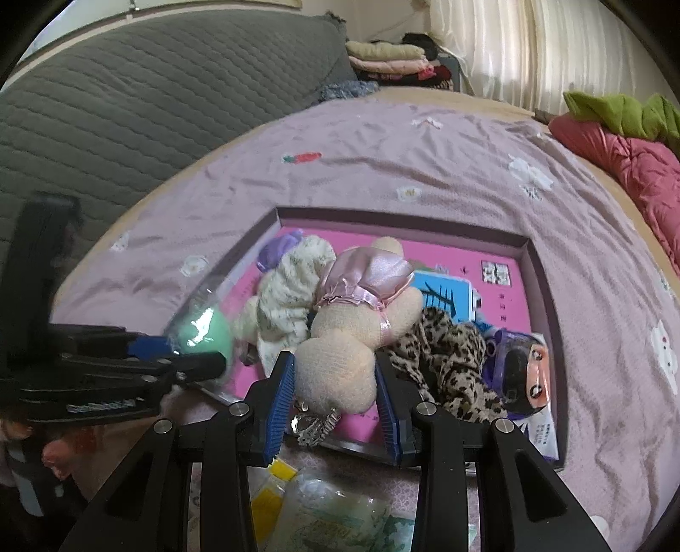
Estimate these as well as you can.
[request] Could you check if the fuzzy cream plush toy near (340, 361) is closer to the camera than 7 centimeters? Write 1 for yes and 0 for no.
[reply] 0
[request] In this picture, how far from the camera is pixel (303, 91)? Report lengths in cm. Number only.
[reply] 92.3
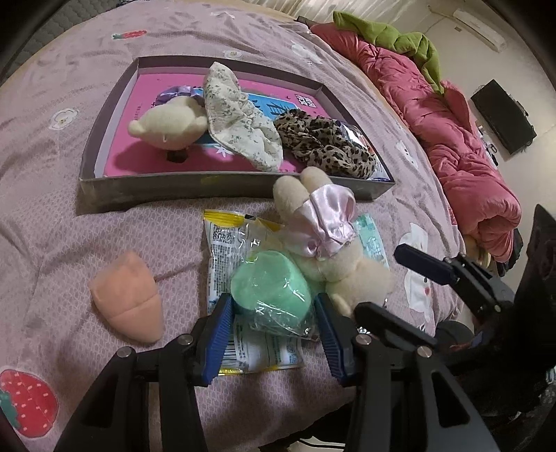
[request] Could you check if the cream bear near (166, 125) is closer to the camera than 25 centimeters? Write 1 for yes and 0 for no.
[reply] 1
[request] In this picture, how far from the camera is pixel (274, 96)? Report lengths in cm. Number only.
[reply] 25.6
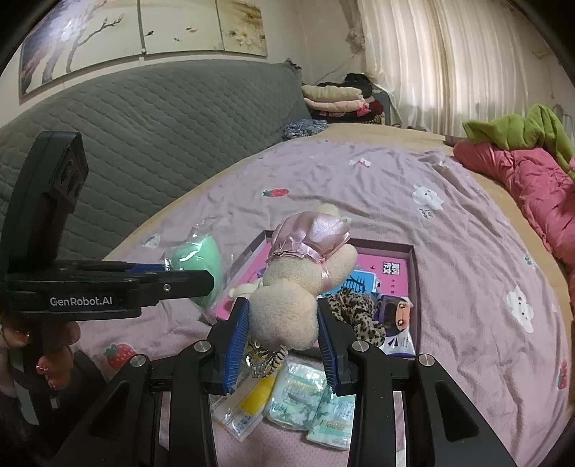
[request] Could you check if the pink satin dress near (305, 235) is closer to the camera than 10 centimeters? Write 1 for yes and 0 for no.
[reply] 0
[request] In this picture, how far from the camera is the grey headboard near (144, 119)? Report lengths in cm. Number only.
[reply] 56.5
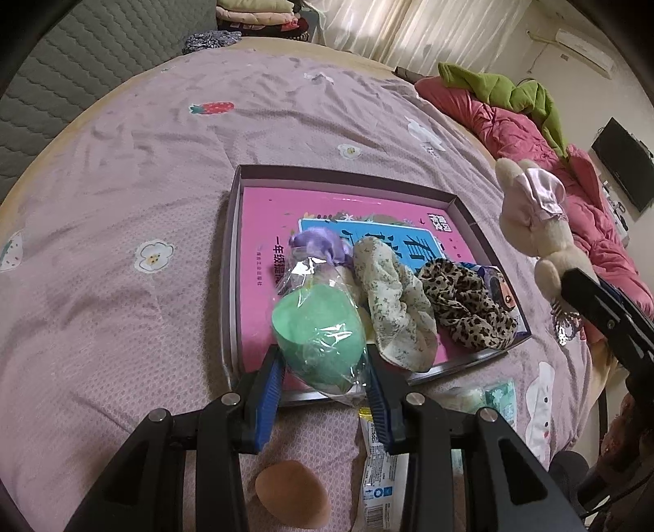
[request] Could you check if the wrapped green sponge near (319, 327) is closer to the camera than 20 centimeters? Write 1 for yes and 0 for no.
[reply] 1
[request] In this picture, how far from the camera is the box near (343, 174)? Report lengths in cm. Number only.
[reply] 27.3
